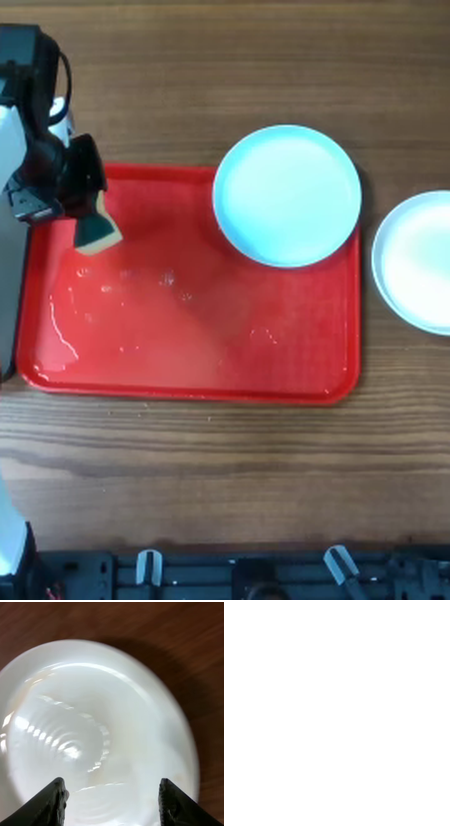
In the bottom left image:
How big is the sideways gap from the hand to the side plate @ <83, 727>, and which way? 2.4 centimeters to the left
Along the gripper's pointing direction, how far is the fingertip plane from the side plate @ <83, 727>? 7.8 centimeters
